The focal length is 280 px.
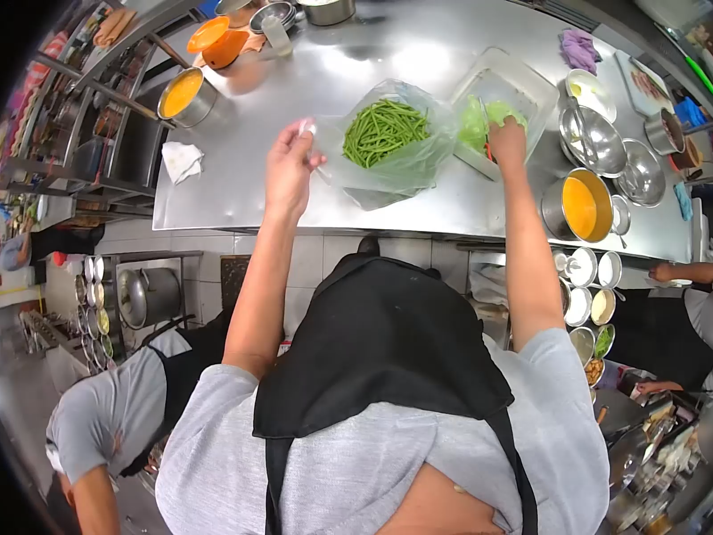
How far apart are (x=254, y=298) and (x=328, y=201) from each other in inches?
16.39

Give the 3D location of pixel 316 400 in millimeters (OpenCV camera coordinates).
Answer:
(-33, 101, 190)

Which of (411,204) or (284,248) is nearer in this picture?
(284,248)

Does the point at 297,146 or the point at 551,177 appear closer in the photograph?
the point at 297,146

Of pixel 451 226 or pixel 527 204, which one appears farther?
pixel 451 226

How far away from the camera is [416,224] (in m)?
0.70

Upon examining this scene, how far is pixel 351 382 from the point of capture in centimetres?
19.8

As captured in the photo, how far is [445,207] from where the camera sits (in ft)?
2.17

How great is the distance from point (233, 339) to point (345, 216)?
0.47m

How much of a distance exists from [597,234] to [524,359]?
20.79 inches

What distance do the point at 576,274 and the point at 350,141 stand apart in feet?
2.37

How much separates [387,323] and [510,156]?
14.63 inches

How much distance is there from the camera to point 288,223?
0.36 meters

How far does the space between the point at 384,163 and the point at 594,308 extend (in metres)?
0.76

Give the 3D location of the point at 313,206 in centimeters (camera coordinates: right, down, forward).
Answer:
(-11.6, -16.0, 70.2)

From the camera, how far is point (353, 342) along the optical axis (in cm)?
25.8

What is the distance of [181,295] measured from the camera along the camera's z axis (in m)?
1.45

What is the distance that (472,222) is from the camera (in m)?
0.65

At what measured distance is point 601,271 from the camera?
24.09 inches

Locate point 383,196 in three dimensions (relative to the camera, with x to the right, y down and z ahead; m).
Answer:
(0.058, -0.159, 0.597)

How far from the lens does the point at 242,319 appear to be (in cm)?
38.1
